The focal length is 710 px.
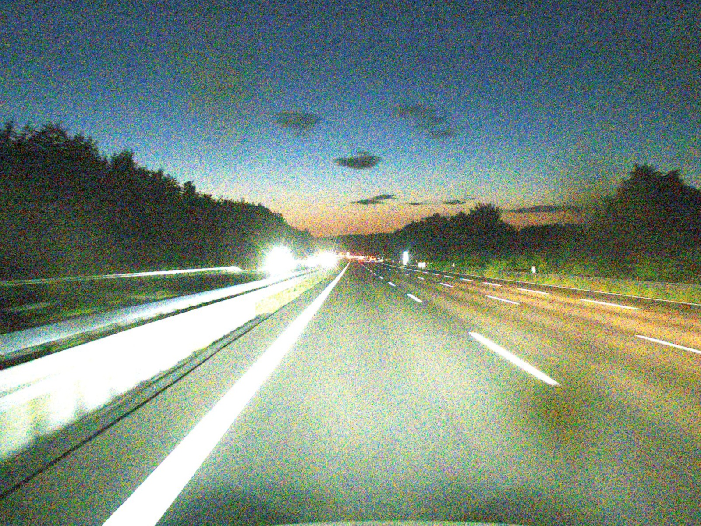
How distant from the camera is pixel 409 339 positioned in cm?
1440

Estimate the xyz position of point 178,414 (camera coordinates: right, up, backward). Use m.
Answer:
(-1.71, -1.44, -7.10)

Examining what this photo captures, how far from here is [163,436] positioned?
20.7ft

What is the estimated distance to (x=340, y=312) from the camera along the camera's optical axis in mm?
21379

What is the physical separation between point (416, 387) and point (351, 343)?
4.56m

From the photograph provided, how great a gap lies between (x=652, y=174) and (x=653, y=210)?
14.0 metres

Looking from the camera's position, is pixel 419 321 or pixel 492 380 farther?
pixel 419 321

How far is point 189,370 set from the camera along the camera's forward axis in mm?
10283

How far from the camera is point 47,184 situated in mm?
66942

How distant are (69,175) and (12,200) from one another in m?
9.12

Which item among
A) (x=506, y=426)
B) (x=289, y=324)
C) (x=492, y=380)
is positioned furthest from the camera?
(x=289, y=324)

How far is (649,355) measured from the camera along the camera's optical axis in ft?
39.7

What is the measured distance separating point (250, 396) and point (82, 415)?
1.77m

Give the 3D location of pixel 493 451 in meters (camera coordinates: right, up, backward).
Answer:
(1.18, -1.49, -5.84)

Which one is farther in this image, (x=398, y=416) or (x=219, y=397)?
(x=219, y=397)

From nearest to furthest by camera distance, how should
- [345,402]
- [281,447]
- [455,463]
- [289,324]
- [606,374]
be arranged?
[455,463]
[281,447]
[345,402]
[606,374]
[289,324]

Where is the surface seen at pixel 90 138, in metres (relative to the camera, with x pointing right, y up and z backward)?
(-27.60, 12.61, -75.93)

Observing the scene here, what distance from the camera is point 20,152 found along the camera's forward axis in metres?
68.4

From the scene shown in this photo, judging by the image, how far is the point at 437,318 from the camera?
19.1m

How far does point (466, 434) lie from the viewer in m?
6.36

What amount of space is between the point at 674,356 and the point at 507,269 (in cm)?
5877

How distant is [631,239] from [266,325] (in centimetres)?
3309

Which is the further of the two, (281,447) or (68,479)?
(281,447)
